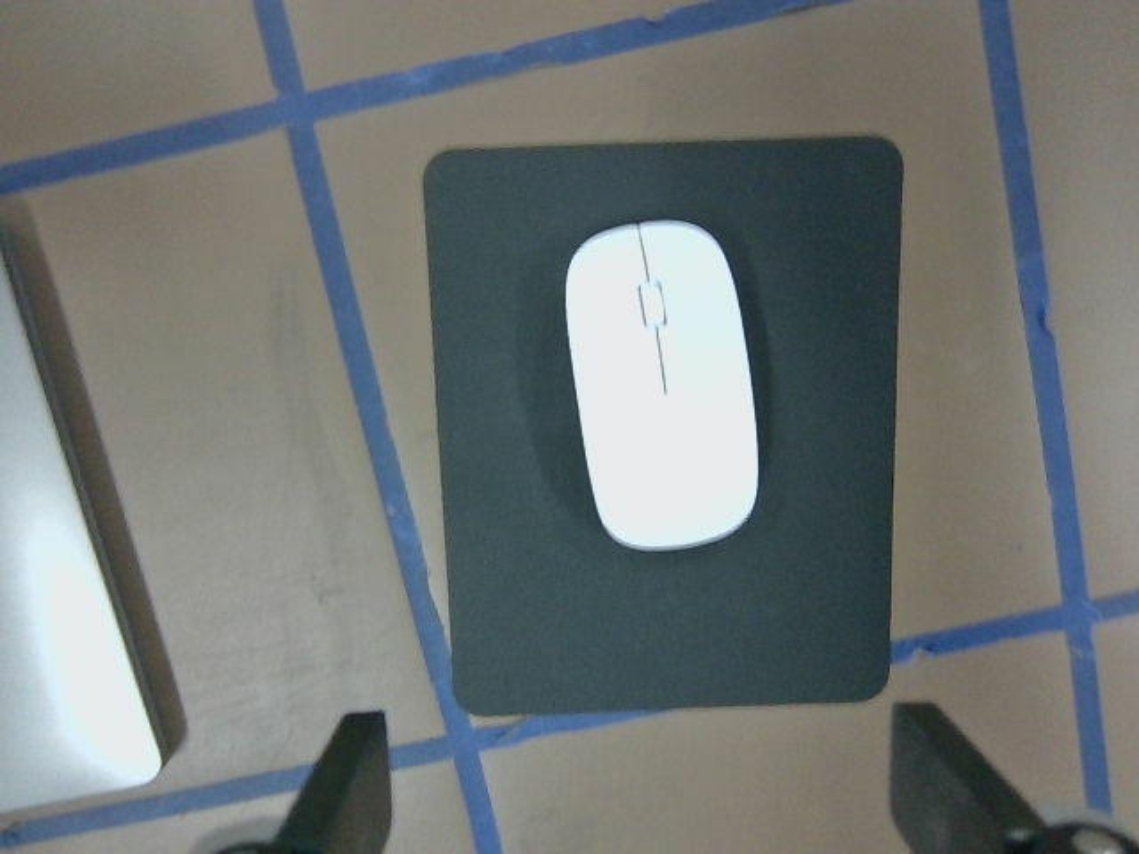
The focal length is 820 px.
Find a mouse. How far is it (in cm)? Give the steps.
Position in the image: (654, 324)
Opposite edges: (641, 223), (684, 546)
Size in the image = sqrt((684 - 641)^2 + (546 - 223)^2) = 326 px
True size ≈ 11.2 cm
Distance = focal length * true size / size in the image = 820 * 11.2 / 326 = 28.2 cm
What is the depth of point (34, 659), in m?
0.30
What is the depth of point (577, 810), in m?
0.32
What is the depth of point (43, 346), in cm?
28.8
